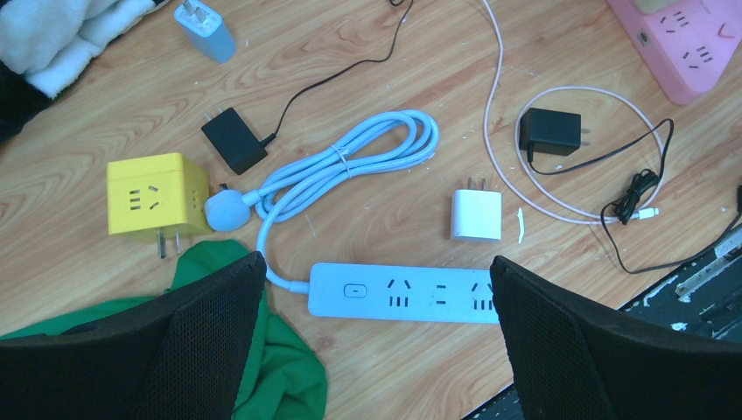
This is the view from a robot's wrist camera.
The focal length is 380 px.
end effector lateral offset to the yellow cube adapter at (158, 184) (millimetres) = left 171
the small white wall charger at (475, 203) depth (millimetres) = 328
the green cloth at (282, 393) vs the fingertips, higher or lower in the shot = lower
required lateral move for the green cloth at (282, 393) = left
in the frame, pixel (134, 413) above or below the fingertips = below
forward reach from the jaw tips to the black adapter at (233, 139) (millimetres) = 181
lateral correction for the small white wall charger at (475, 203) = right
